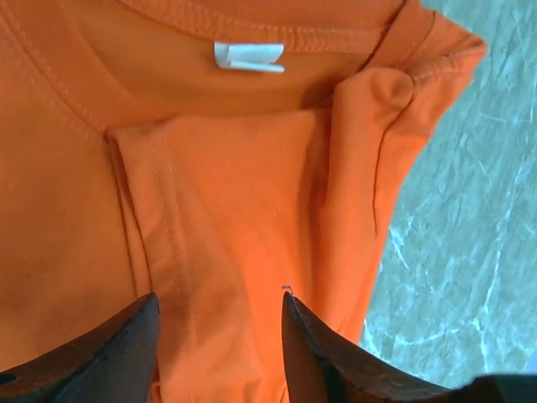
(1) Quick check: fingertips to the cloth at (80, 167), along the approach axis, how far? Say it as you would aloud.
Solution: five centimetres
(2) Sighting down the gripper, is the cloth within 3 centimetres of that line? Answer yes or no.
Solution: no
